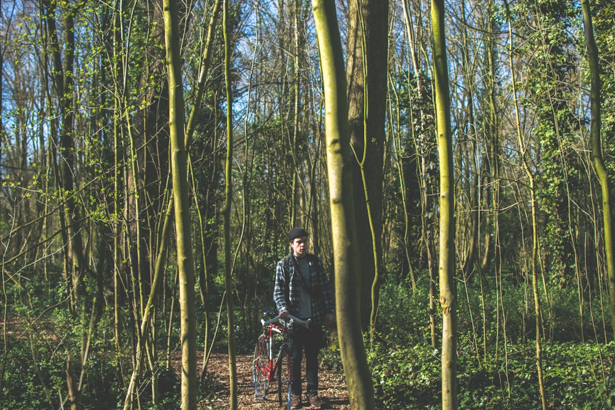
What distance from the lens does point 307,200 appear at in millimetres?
9656

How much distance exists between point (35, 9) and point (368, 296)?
8.35m

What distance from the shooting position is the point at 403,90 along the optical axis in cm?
1297

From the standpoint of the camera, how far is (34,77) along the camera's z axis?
64.2ft

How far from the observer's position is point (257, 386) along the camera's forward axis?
6.07 meters

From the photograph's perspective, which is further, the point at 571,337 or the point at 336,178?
the point at 571,337

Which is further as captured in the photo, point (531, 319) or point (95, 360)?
point (531, 319)

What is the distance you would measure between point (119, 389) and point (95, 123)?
4693 mm

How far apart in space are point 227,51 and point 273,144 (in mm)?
5803

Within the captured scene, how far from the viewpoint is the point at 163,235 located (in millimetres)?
3840

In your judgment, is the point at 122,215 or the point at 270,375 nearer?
the point at 122,215

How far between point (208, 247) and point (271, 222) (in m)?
1.56

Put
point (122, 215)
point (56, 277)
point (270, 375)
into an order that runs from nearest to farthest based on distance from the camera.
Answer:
point (122, 215)
point (270, 375)
point (56, 277)

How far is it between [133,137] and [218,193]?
16.6ft

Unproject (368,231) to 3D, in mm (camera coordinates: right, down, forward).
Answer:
(860, 376, 7238)

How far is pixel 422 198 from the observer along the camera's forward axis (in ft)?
25.3

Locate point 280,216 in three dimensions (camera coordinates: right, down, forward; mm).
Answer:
(-490, 198, 9125)

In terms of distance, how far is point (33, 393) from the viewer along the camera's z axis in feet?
17.4

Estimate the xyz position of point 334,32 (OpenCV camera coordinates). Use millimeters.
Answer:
(89, -574, 1699)

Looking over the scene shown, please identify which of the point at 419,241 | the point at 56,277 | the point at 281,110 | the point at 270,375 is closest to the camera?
the point at 270,375

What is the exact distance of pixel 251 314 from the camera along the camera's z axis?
29.2ft

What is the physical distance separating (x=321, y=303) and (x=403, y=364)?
1487 millimetres

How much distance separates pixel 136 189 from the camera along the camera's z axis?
439cm
